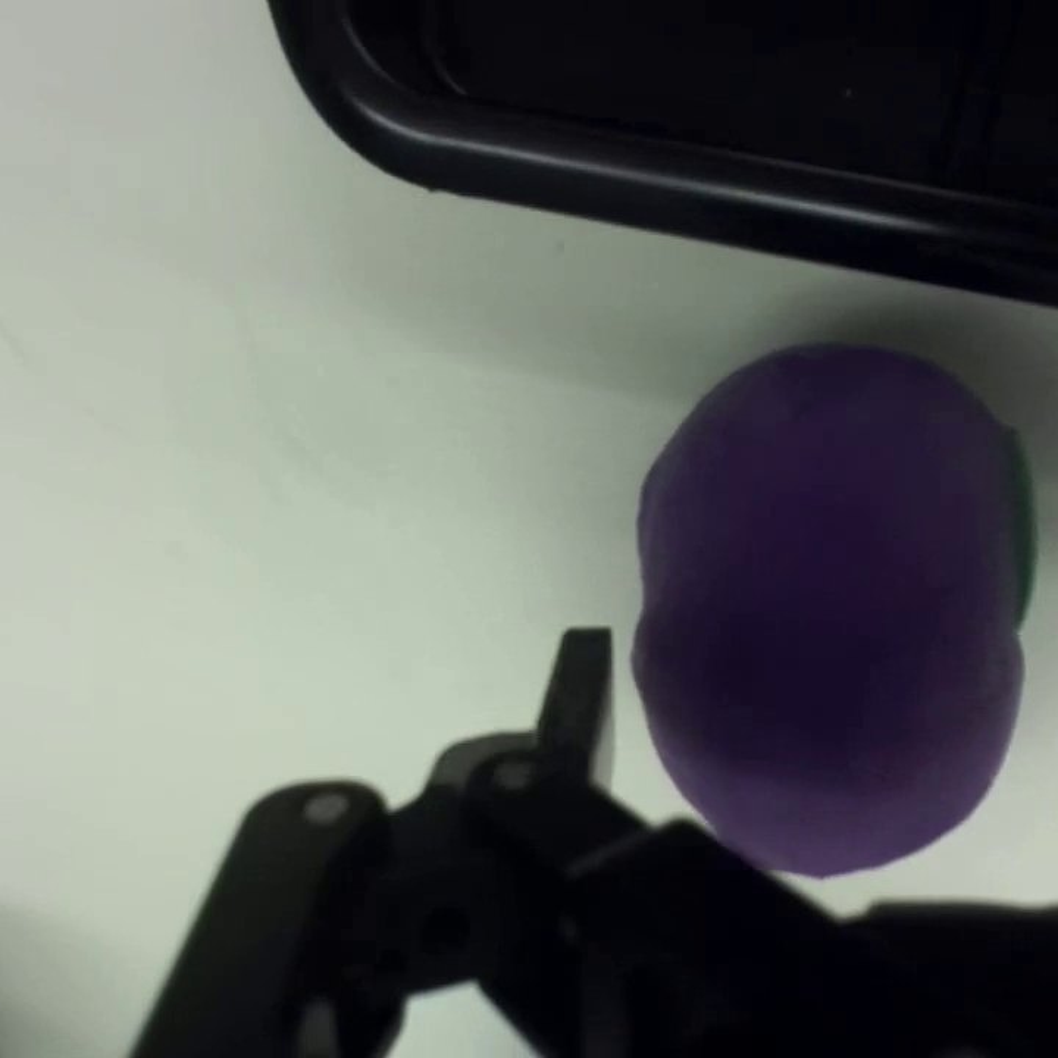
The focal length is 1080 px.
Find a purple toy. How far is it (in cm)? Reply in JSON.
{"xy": [835, 519], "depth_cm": 14.6}
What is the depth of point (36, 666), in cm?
24.5
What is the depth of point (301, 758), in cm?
23.8
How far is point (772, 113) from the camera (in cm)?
19.5
